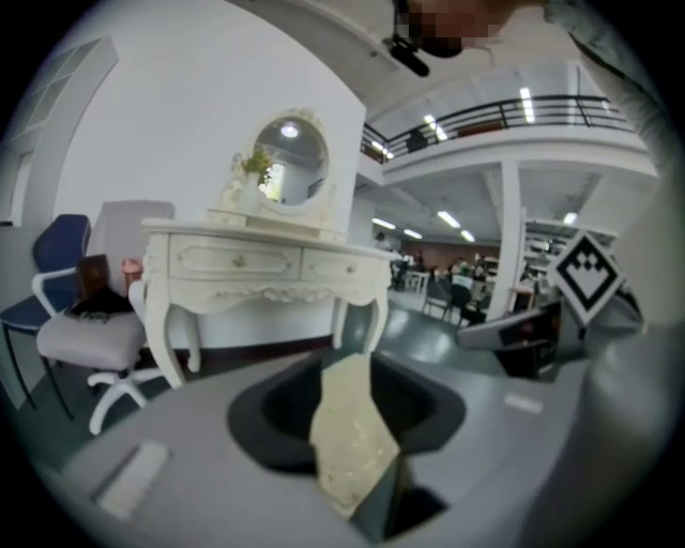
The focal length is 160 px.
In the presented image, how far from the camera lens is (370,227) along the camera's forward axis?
489.7 centimetres

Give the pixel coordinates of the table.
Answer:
(267, 267)

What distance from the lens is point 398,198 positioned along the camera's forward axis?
386.6 cm

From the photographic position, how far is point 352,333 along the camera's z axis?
1454mm

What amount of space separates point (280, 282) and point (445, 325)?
7.748 ft

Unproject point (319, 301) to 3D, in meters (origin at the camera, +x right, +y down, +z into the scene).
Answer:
(-0.154, 0.172, 1.085)

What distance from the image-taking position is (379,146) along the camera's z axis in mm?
3156

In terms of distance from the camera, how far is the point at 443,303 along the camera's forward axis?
104.41 inches

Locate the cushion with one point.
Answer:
(349, 439)

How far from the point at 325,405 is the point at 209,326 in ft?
2.67

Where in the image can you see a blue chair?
(48, 267)

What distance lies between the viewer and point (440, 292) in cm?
252.1

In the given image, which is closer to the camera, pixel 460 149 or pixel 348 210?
pixel 348 210

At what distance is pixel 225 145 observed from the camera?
1.858 ft

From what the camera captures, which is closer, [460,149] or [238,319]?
[238,319]

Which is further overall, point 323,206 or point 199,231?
point 323,206

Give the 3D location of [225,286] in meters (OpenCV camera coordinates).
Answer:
(-0.324, 0.029, 0.393)

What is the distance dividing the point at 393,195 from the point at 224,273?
13.912ft

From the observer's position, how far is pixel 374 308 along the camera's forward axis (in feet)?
2.69

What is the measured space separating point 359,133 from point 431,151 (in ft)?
6.84
